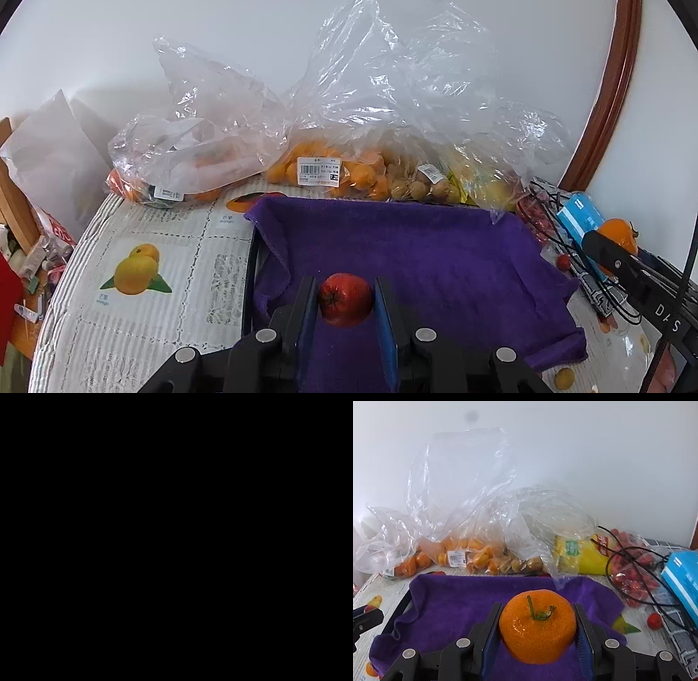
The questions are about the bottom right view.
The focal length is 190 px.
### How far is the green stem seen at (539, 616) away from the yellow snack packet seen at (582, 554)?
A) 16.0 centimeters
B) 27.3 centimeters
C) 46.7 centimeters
B

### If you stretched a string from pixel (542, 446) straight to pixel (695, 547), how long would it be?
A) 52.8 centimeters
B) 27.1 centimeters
A

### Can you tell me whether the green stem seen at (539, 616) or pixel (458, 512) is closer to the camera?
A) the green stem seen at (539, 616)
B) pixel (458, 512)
A

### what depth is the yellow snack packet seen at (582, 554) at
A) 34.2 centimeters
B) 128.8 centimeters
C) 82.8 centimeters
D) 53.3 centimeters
A

